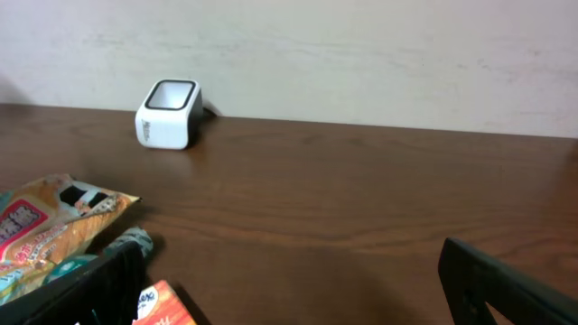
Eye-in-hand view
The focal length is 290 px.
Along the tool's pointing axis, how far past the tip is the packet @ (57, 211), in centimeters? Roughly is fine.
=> 17cm.
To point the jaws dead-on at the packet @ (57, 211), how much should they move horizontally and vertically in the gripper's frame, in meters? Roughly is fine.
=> The gripper should go 0.23m left and 0.09m down.
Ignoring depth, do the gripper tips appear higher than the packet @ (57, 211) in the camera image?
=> No.
